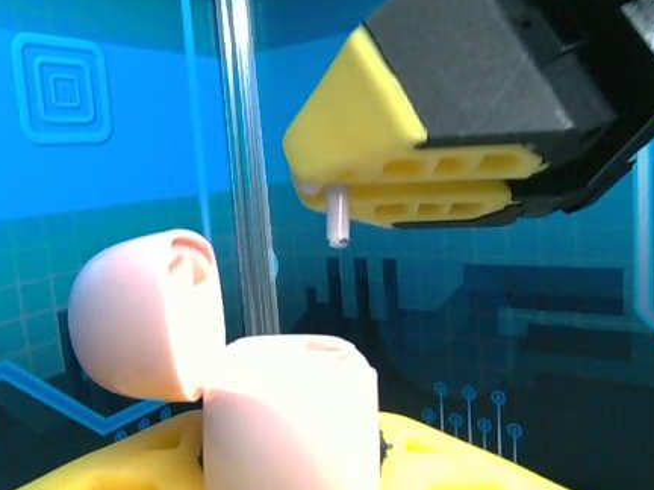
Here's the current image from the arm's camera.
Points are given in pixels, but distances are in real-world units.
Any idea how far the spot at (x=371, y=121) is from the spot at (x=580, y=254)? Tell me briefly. Roughly 0.588 m in a straight line.
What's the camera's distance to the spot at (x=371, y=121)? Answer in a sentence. Its depth is about 0.143 m.
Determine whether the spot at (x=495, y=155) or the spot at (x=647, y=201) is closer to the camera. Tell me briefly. The spot at (x=495, y=155), I think.
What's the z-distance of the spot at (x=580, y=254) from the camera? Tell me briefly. Around 0.665 m.
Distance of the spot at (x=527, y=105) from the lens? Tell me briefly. Looks like 0.138 m.
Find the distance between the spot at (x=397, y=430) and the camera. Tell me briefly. About 0.084 m from the camera.
